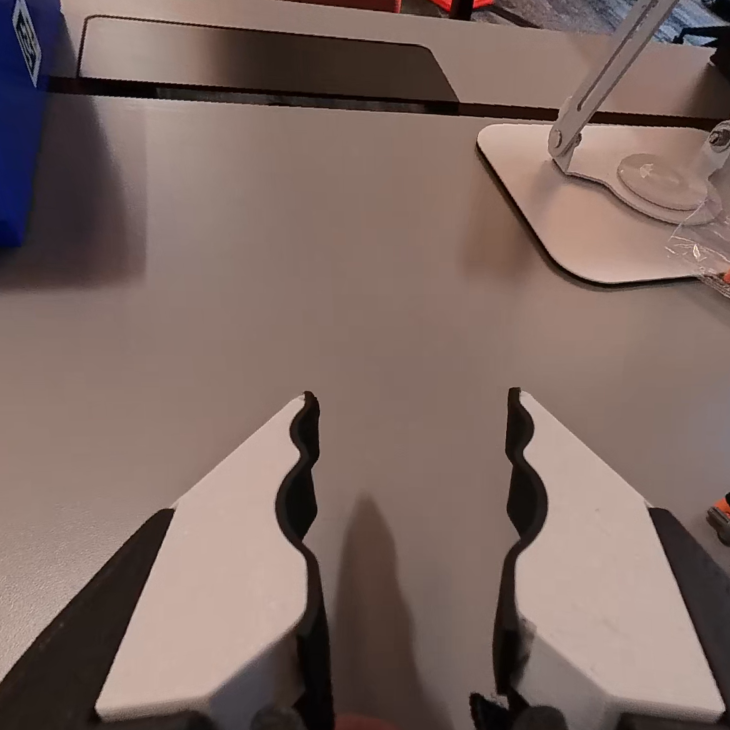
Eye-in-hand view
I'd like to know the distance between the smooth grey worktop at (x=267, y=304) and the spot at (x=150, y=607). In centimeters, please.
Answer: 18.8 centimeters.
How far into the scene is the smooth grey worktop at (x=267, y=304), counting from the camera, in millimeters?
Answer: 249 millimeters.
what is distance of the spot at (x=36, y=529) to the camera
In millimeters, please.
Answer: 169 millimeters.
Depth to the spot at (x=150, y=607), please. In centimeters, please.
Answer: 7.1 centimeters.
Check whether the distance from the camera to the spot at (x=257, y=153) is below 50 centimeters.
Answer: Yes.
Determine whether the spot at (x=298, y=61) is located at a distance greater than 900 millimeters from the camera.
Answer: No.
